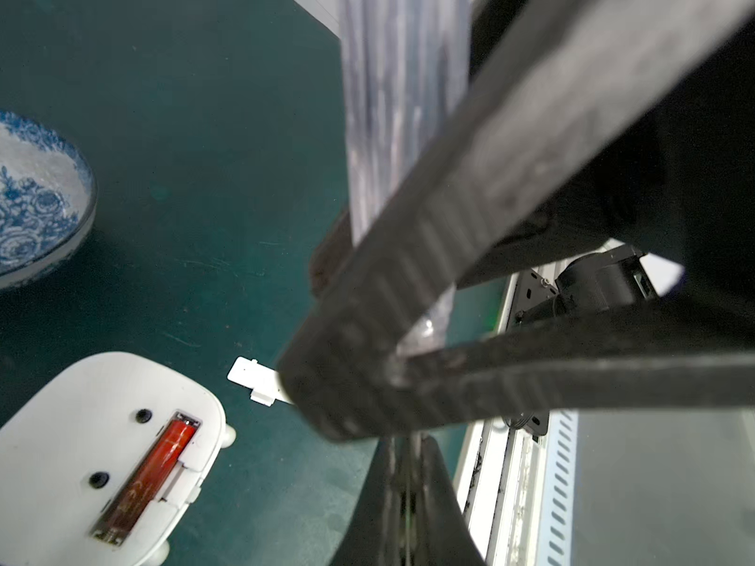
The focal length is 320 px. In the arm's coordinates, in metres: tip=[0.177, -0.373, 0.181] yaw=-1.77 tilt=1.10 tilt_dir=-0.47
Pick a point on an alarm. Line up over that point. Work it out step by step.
Alarm: at (59, 441)
Going straight down, the gripper lands at: (297, 476)
Error right in the image ≈ -0.124 m
Error up in the image ≈ 0.011 m
Image right, in the arm's axes = (cos(yaw), sin(yaw)) = (cos(-1.77), sin(-1.77)) = (-0.198, -0.980)
Image up, in the arm's axes = (-sin(yaw), cos(yaw)) = (0.980, -0.198)
Move = error right × image right + error up × image up = -0.124 × (-0.198, -0.980) + 0.011 × (0.980, -0.198) = (0.035, 0.119) m
Target = tip + move = (0.177, -0.373) + (0.035, 0.119) = (0.212, -0.254) m
Distance to move = √(0.035² + 0.119²) = 0.124 m
Lined up before moving (within 0.02 m)? 0.124 ≥ 0.02, so no
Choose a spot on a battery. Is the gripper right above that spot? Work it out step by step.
Battery: at (157, 470)
Going straight down, the gripper lands at: (297, 476)
Error right in the image ≈ -0.079 m
Error up in the image ≈ 0.000 m
Image right, in the arm's axes = (cos(yaw), sin(yaw)) = (cos(-1.77), sin(-1.77)) = (-0.198, -0.980)
Image up, in the arm's axes = (-sin(yaw), cos(yaw)) = (0.980, -0.198)
Move = error right × image right + error up × image up = -0.079 × (-0.198, -0.980) + 0.000 × (0.980, -0.198) = (0.016, 0.077) m
Target = tip + move = (0.177, -0.373) + (0.016, 0.077) = (0.193, -0.296) m
Distance to move = √(0.016² + 0.077²) = 0.079 m
Lined up (within 0.02 m)? 0.079 ≥ 0.02, so no
